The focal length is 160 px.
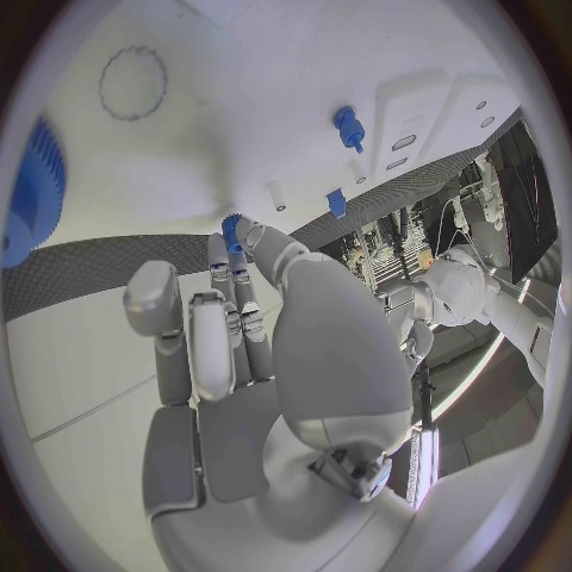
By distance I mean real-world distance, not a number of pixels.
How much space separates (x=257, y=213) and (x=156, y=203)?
0.332 ft

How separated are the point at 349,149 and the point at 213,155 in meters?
0.102

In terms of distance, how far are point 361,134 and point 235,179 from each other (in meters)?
0.083

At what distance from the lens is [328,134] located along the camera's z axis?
0.085 meters

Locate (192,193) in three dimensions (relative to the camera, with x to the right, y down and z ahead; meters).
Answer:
(-0.058, -0.049, 0.089)

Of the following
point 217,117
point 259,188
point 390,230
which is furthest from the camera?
point 390,230

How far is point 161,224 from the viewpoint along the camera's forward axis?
0.100 meters

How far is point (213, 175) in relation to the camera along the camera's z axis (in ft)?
0.277

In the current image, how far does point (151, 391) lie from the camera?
66.6 cm

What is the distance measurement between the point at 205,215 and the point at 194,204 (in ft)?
0.066

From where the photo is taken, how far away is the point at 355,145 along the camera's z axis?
0.074 m

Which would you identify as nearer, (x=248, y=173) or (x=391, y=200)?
(x=248, y=173)

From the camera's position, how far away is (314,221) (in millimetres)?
279

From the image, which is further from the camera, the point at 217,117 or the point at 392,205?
the point at 392,205

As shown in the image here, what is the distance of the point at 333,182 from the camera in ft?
0.509

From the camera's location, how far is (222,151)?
0.071m

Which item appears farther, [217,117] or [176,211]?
[176,211]

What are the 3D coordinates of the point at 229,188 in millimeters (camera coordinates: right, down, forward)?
(-37, -56, 104)

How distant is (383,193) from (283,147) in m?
0.270

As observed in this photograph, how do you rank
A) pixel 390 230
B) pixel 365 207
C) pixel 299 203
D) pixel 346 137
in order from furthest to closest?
pixel 390 230, pixel 365 207, pixel 299 203, pixel 346 137

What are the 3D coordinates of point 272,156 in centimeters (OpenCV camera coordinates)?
(-0.6, -6.7, 9.1)

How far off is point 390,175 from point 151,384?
1.156 meters

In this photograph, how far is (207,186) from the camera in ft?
0.298
